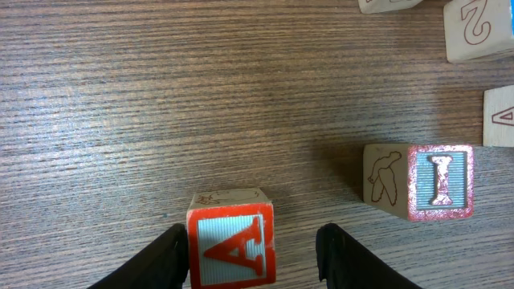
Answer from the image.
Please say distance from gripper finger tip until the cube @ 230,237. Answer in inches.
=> 0.5 inches
